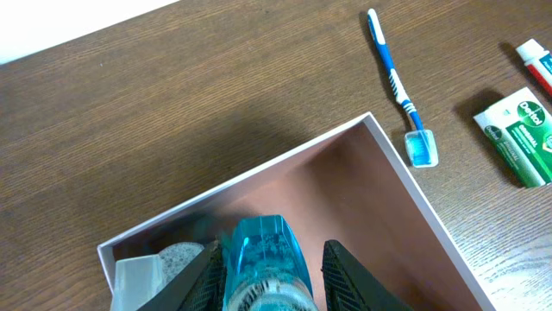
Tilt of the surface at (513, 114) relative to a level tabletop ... 3 deg
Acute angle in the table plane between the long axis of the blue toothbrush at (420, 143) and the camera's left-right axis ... 80 deg
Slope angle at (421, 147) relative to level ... 23 deg
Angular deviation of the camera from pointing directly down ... 16 deg
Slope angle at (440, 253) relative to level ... 87 deg
